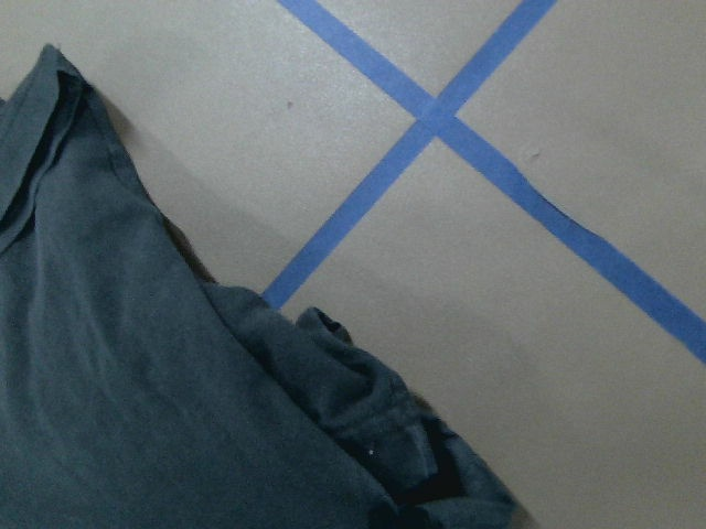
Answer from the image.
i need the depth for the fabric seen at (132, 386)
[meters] 0.215 m
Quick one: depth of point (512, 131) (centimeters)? 18.8 cm
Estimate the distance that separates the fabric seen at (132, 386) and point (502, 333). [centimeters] 15.2 cm
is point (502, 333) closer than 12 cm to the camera no
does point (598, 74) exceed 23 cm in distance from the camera no
